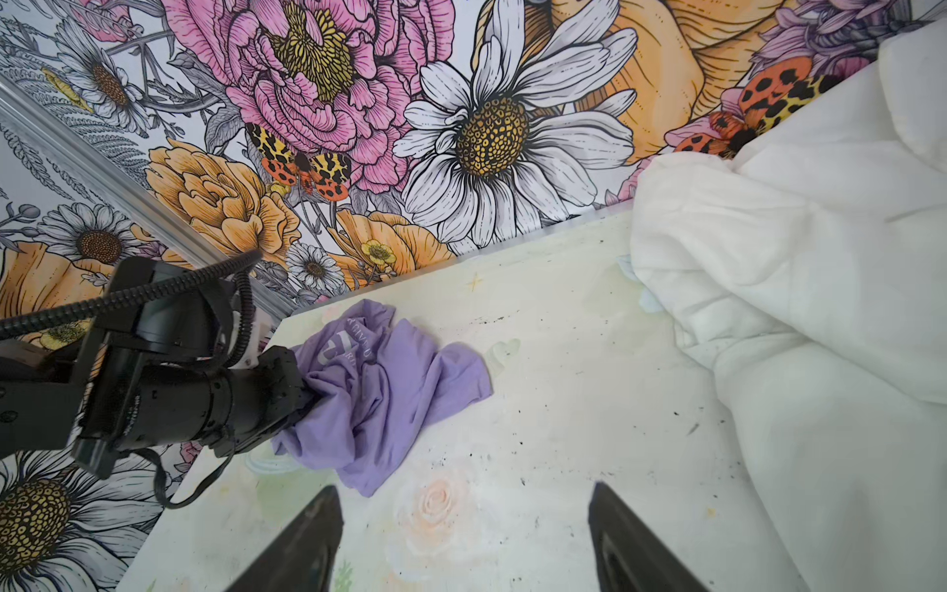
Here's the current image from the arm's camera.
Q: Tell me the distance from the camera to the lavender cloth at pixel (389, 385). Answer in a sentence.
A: The depth is 37.8 cm.
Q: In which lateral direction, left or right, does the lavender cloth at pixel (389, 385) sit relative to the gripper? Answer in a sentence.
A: I'd say left.
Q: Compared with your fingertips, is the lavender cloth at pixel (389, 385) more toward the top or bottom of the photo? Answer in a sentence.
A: The lavender cloth at pixel (389, 385) is closer to the top edge than the fingertips.
